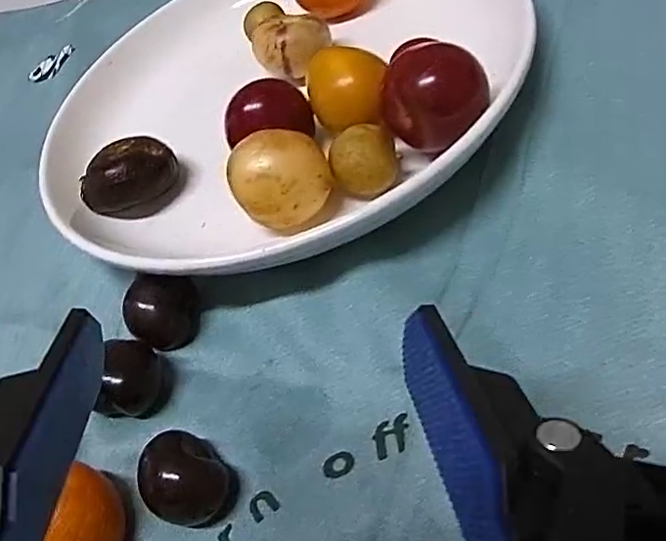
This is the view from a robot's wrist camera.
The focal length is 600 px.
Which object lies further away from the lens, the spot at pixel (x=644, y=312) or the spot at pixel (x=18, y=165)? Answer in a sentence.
Of the spot at pixel (x=644, y=312) and the spot at pixel (x=18, y=165), the one farther from the camera is the spot at pixel (x=18, y=165).

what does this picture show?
it shows a gripper's view of small round fruits, some on a white plate and some loose on a teal cloth.

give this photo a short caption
a gripper reaches toward dark round fruits beside a white plate of colorful ones.

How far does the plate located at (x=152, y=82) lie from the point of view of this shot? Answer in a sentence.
The depth at the plate located at (x=152, y=82) is 34 cm.

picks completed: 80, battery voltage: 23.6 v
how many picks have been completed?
80 picks have been completed.

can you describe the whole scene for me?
a white oval plate holding red, yellow and pale round fruits, plus a dark brown wrinkled one, sits on a teal cloth. three dark, shiny round fruits and part of an orange one lie on the cloth below it. two black and blue gripper fingers come in from the sides, and some dark lettering is printed on the cloth.

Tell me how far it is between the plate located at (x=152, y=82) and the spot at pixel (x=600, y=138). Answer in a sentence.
Taking depth into account, the plate located at (x=152, y=82) and the spot at pixel (x=600, y=138) are 26 cm apart.

